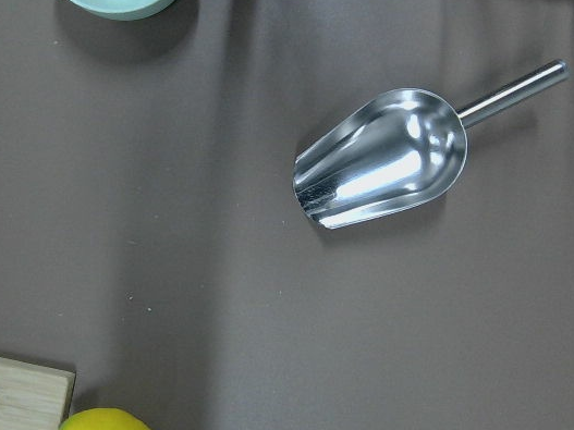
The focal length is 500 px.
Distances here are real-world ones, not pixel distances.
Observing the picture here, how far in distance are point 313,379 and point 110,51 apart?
0.354 meters

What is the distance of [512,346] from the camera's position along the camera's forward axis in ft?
1.491

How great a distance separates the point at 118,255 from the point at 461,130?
12.42 inches

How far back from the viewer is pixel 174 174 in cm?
45.8

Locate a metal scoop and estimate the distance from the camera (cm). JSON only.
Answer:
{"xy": [383, 174], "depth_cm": 43.6}

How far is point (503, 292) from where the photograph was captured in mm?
457

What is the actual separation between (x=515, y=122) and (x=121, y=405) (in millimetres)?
437

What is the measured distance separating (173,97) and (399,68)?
21.0cm

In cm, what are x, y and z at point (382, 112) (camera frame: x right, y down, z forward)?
(8.2, -8.7, 43.3)

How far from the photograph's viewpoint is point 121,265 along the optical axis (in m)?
0.451

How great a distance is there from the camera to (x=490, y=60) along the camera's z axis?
471 mm

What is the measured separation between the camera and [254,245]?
45.5cm

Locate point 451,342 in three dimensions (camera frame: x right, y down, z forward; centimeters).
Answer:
(14.5, 11.3, 45.4)

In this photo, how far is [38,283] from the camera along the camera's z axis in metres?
0.448

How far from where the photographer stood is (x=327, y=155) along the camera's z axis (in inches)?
17.32
